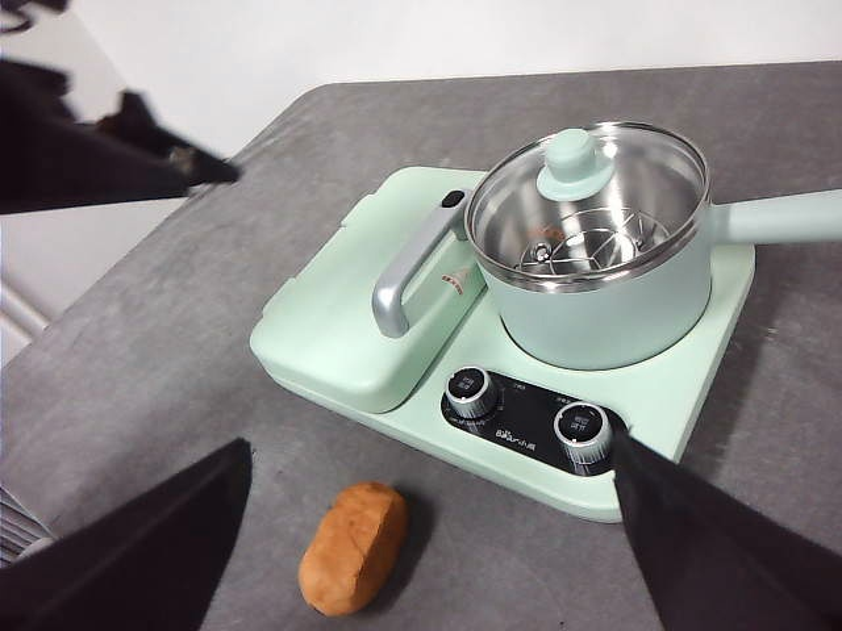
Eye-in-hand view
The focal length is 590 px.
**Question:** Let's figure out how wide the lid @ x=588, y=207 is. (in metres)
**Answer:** 0.098 m

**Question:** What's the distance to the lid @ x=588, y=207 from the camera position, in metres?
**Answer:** 0.386 m

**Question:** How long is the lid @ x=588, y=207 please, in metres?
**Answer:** 0.152 m

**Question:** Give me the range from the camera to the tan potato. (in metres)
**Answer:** 0.386 m

